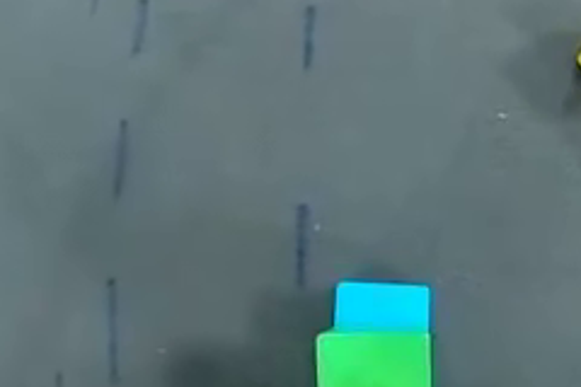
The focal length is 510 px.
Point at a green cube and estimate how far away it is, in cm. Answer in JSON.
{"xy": [374, 376], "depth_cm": 13.1}
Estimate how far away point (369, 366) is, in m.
0.131
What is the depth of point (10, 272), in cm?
20.6
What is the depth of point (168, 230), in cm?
20.0
